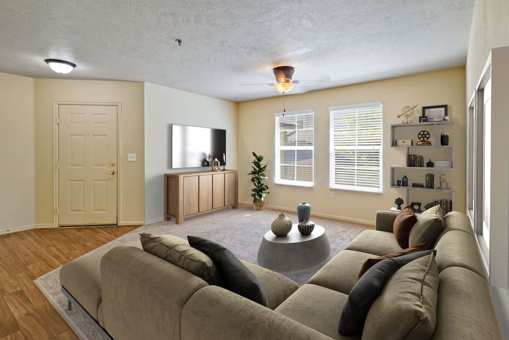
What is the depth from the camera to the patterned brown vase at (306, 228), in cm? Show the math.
Opposite edges: (297, 226), (314, 226)
True size across the line of sight ≈ 18.3 cm
Size in the image = 314 − 297 = 17 px
Focal length ≈ 270 px
Depth = focal length × true size ÷ size in the image = 270 × 18.3 ÷ 17 = 290.6 cm
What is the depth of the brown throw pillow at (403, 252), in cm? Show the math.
Opposite edges: (358, 274), (427, 245)
True size across the line of sight ≈ 40.3 cm
Size in the image = √((427 − 358)² + (274 − 245)²) = 75 px
Depth = focal length × true size ÷ size in the image = 270 × 40.3 ÷ 75 = 145.1 cm
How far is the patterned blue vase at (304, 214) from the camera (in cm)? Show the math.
Opposite edges: (303, 202), (303, 221)
True size across the line of sight ≈ 22.8 cm
Size in the image = 221 − 202 = 19 px
Depth = focal length × true size ÷ size in the image = 270 × 22.8 ÷ 19 = 324.0 cm
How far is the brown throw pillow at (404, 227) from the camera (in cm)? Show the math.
Opposite edges: (410, 205), (398, 244)
True size across the line of sight ≈ 34.9 cm
Size in the image = √((410 − 398)² + (244 − 205)²) = 41 px
Depth = focal length × true size ÷ size in the image = 270 × 34.9 ÷ 41 = 229.8 cm
